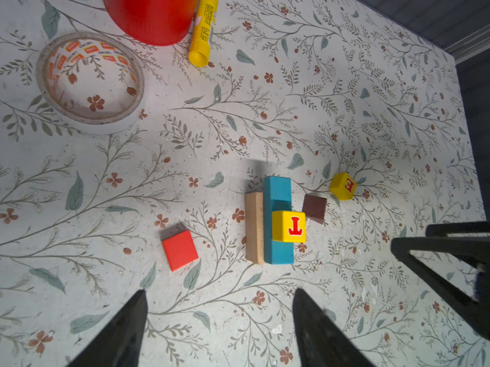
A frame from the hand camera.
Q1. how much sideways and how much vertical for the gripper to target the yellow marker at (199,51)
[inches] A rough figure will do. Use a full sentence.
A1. Centering the claw on the yellow marker at (199,51) means moving it 1 in left and 4 in up.

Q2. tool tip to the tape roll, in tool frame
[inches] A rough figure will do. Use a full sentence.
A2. Getting the fingertips onto the tape roll requires moving 5 in left, 3 in up and 7 in forward.

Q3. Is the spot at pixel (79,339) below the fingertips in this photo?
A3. Yes.

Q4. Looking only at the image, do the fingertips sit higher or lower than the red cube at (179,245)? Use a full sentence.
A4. The fingertips are lower in the image.

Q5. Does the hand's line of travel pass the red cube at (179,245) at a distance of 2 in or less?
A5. no

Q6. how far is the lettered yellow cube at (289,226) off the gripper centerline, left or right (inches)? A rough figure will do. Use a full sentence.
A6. The side-to-side move that centers the gripper on the lettered yellow cube at (289,226) is 3 in right.

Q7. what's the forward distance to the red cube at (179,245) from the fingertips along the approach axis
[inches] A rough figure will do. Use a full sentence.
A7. The forward offset of the red cube at (179,245) from the gripper's fingertips along the approach axis is 4 in.

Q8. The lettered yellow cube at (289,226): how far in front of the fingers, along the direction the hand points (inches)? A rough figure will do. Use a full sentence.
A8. The forward distance from the fingertips along the gripper's pointing direction to the lettered yellow cube at (289,226) is 4 in.

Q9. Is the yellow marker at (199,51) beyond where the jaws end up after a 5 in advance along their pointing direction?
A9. yes

